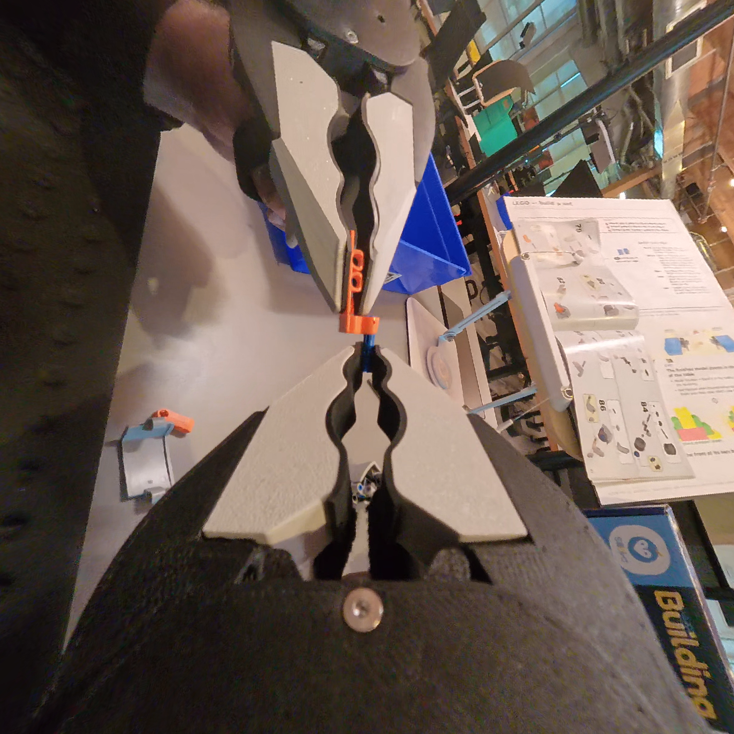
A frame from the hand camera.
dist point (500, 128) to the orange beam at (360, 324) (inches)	130.8
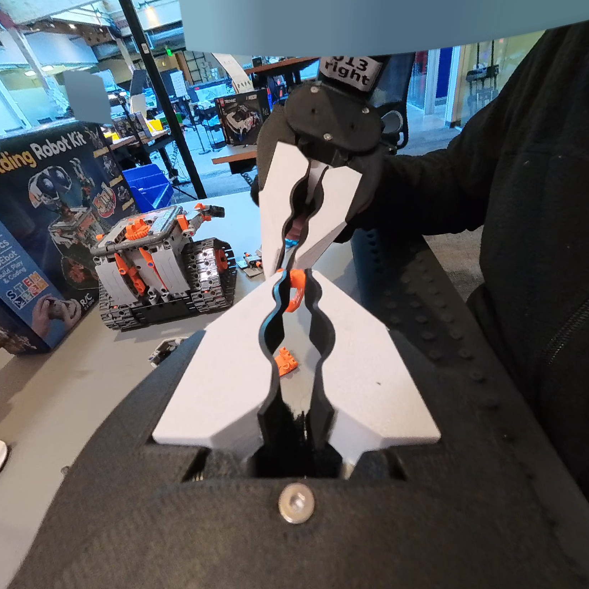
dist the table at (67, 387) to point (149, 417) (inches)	13.5
